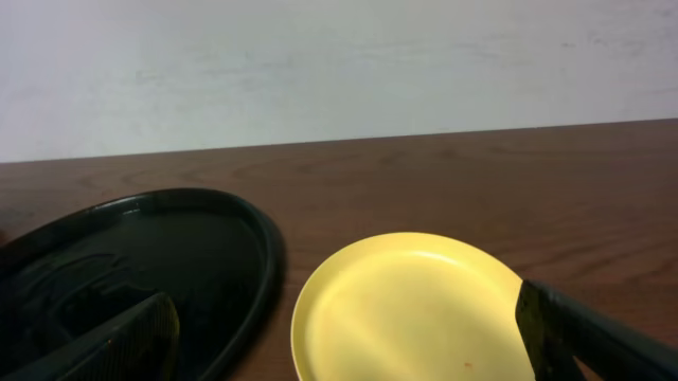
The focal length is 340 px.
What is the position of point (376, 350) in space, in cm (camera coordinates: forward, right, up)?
(25.8, 3.1, -12.2)

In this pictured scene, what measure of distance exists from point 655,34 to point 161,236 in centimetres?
74.7

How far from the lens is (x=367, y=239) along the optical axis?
324mm

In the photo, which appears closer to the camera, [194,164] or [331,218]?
[331,218]

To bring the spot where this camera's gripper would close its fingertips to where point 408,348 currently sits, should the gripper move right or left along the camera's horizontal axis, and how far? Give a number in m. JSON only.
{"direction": "right", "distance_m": 0.054}

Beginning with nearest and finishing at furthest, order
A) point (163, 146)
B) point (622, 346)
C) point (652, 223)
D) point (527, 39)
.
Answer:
1. point (622, 346)
2. point (652, 223)
3. point (527, 39)
4. point (163, 146)

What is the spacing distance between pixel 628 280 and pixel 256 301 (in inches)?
12.77

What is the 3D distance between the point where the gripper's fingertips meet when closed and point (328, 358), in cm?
18.5

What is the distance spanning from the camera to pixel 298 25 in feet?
1.74

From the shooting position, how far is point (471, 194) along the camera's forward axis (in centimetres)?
43.5

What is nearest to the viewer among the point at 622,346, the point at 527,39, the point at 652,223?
the point at 622,346

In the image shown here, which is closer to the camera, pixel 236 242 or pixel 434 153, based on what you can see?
pixel 236 242

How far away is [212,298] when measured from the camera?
324 mm

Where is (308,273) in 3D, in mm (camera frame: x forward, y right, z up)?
(344, -27, -85)

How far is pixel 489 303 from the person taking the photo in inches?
10.89

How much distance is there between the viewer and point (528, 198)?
0.42 m

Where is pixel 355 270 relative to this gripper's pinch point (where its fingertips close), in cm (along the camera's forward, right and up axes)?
(22.1, 1.8, -4.0)

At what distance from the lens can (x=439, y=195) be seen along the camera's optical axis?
1.445 ft

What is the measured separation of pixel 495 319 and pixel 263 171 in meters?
0.39

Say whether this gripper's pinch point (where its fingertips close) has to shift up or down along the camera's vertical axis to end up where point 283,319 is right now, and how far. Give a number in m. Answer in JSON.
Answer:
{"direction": "down", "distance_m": 0.078}

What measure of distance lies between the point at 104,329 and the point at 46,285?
0.40 meters

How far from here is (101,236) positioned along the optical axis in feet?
1.42

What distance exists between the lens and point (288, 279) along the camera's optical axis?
13.35 inches

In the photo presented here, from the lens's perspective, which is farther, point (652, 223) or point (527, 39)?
point (527, 39)

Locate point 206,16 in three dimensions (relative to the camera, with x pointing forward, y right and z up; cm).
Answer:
(53.3, -20.3, 27.0)

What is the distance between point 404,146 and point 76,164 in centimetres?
62.6

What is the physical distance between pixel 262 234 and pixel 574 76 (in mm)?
540
